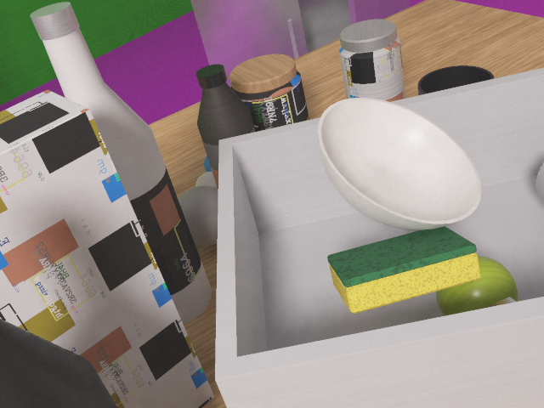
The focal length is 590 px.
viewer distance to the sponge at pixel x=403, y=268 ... 0.422m
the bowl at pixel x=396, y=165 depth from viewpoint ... 0.552m
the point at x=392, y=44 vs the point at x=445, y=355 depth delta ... 0.311m
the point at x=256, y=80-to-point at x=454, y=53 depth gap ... 0.238m
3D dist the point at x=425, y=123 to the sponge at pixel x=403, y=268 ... 0.181m
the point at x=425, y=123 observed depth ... 0.548m
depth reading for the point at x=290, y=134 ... 0.586m
